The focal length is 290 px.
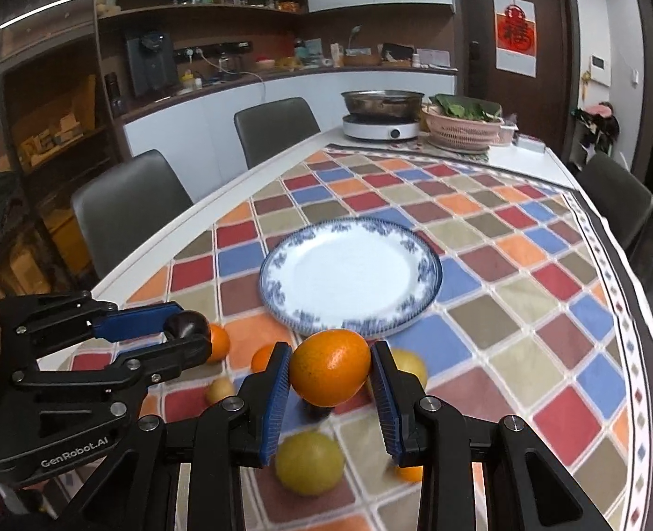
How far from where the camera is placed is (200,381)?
0.245m

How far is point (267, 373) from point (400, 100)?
793 millimetres

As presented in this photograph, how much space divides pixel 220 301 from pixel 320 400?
260 mm

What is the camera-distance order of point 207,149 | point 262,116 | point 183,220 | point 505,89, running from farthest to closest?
point 505,89 → point 207,149 → point 262,116 → point 183,220

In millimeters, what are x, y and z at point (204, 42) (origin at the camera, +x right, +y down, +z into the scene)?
(-725, -1327, 1219)

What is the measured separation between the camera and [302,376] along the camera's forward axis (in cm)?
10.4

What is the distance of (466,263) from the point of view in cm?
34.5

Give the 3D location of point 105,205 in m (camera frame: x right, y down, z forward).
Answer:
(-0.665, -0.186, 0.667)

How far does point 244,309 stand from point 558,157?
2563 mm

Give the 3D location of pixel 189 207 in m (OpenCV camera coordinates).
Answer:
(-0.460, -0.196, 0.877)

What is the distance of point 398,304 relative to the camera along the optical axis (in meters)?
0.294

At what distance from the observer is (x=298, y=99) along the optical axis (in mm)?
1019

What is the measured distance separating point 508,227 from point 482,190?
140mm

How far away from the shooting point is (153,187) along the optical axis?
0.779 meters

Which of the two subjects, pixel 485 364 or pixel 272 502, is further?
pixel 485 364

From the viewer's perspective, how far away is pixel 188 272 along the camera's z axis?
1.260ft

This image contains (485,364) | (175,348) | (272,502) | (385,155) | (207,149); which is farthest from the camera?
(207,149)

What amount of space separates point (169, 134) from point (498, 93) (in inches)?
87.51

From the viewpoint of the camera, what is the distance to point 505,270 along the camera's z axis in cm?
32.5

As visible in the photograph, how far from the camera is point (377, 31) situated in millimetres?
1601

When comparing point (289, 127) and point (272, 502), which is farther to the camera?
point (289, 127)

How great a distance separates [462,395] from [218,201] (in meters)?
0.554

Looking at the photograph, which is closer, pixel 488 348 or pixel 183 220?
pixel 488 348
